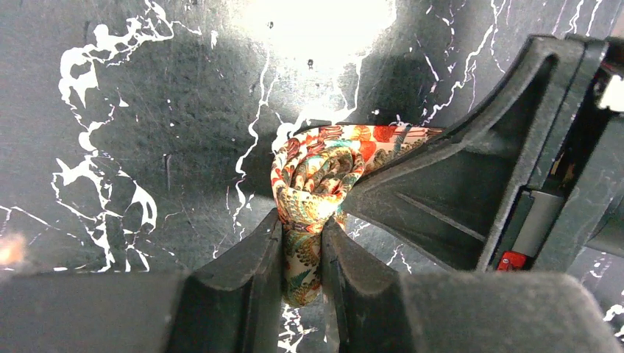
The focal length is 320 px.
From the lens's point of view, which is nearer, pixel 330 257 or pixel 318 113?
pixel 330 257

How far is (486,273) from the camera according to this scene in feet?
0.112

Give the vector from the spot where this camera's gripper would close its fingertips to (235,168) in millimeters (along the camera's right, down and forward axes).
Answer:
(-38, -24, 36)

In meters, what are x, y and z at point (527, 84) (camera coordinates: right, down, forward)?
(0.072, -0.031, 0.102)

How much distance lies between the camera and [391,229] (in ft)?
0.553

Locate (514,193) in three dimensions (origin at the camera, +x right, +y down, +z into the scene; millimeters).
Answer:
(77, 5, 116)

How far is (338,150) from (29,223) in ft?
0.570

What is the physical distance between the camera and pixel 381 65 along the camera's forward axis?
0.589ft

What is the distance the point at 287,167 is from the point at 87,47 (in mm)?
112

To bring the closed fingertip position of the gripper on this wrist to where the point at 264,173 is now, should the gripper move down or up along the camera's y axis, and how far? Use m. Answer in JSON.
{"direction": "up", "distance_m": 0.021}

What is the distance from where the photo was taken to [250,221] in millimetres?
200

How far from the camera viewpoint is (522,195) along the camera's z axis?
0.381 ft

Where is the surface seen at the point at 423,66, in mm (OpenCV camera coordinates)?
(68, -66, 185)

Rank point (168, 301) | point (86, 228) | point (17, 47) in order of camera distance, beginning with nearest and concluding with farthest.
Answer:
point (168, 301) → point (17, 47) → point (86, 228)

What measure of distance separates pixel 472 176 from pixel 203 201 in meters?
0.143

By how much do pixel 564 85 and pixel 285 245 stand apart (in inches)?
4.16

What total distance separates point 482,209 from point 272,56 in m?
0.126

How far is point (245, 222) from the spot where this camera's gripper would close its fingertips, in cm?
6.2

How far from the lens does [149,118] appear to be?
16.6 centimetres

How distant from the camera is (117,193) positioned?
6.96 inches

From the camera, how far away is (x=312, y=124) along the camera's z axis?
7.27 inches

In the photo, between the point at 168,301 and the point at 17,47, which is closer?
the point at 168,301

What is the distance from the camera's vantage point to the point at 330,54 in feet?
0.564

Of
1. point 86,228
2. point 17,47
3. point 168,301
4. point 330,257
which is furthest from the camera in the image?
point 86,228

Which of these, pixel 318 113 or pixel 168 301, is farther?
pixel 318 113

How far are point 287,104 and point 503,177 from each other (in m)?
0.111

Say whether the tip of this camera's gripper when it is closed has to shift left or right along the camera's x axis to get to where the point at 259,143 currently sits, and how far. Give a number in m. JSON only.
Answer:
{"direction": "left", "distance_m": 0.024}
